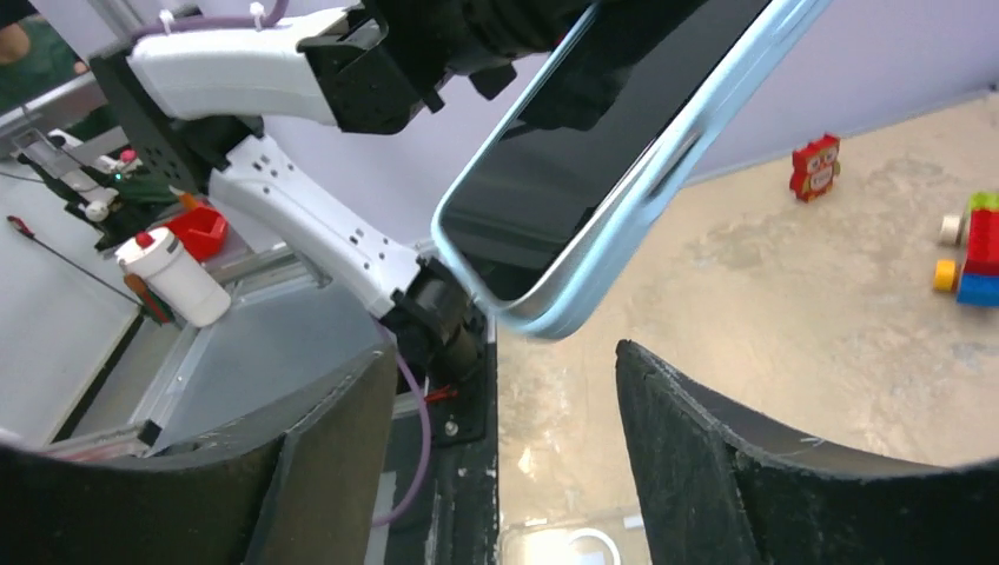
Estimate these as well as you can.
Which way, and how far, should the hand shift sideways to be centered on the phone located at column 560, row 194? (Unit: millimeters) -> right 15
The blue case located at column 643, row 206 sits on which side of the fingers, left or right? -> right
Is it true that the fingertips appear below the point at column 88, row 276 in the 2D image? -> yes
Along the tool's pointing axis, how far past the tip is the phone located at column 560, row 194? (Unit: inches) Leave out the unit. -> 0.8
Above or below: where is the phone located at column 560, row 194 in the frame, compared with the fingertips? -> above
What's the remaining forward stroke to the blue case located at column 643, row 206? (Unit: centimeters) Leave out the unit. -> 0.9
